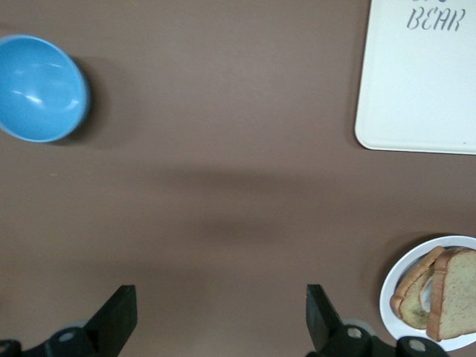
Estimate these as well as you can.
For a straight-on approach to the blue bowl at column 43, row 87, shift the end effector 27.3 centimetres left and 17.6 centimetres up.
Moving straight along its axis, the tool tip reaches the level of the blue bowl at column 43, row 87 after 26.2 centimetres.
